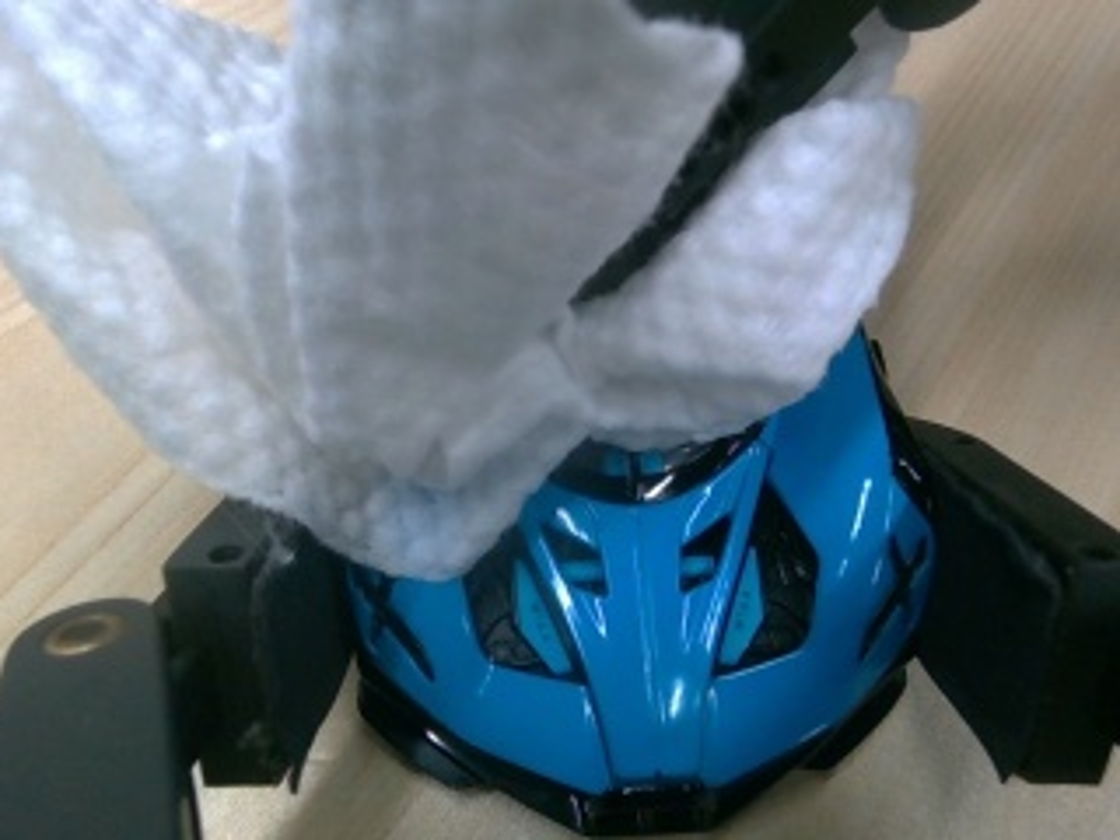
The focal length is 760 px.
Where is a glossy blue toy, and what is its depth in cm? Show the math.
Position in the image: (659, 656)
Opposite edges: (397, 744), (925, 512)
Size in the image = sqrt((925 - 397)^2 + (744 - 512)^2) = 577 px
Actual size: about 6.0 cm
Depth = focal length * actual size / size in the image = 760 * 6.0 / 577 = 7.9 cm
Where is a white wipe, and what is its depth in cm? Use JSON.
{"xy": [306, 229], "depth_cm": 5.6}
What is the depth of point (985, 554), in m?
0.069
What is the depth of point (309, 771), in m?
0.093
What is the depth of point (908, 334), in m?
0.126
